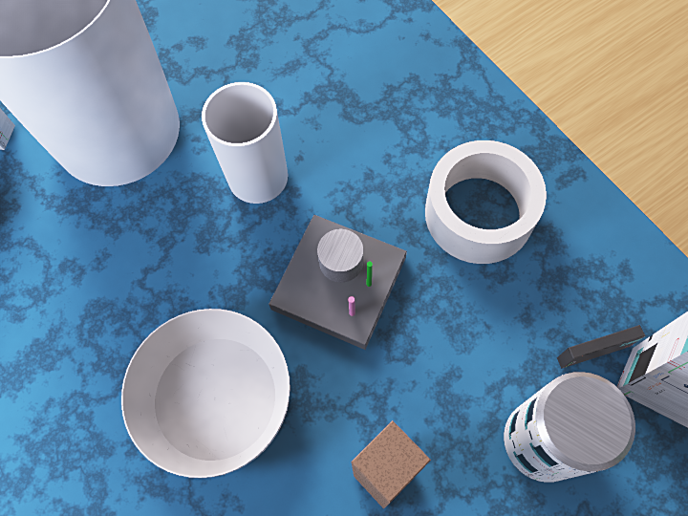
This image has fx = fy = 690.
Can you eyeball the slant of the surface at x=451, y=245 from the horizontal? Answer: 90 degrees.
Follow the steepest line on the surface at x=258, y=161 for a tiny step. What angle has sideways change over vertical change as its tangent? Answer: 1 degree.
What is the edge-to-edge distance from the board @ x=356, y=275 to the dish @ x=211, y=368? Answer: 0.026 m.
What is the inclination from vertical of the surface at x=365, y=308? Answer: 90 degrees.
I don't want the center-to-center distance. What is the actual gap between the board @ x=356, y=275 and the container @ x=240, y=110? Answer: 0.046 m.
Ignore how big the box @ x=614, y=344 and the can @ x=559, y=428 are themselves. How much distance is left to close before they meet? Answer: 0.032 m.
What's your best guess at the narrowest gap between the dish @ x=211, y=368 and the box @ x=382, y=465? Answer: 0.067 m.
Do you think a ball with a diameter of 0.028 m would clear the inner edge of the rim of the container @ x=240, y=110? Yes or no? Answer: Yes.
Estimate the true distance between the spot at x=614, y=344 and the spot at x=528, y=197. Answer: 0.146 m.
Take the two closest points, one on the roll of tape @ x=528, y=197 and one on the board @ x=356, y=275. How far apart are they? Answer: 0.033 m.
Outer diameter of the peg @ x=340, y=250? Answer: 0.040 m.
